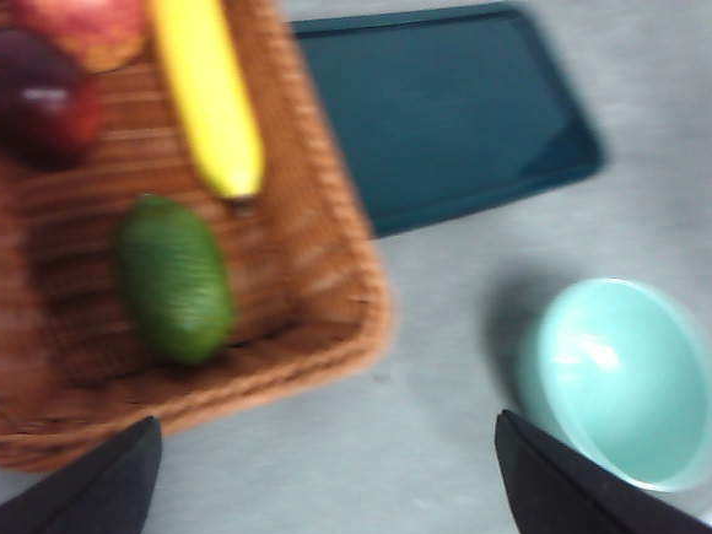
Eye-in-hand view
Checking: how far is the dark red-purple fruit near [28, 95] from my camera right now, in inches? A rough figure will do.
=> 10
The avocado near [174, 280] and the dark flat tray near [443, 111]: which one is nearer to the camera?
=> avocado
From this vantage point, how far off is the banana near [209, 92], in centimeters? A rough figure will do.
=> 30
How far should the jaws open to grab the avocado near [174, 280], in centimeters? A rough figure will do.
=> 5
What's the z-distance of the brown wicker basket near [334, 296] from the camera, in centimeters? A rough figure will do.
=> 30
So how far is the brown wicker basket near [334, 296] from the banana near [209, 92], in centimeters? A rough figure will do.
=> 13
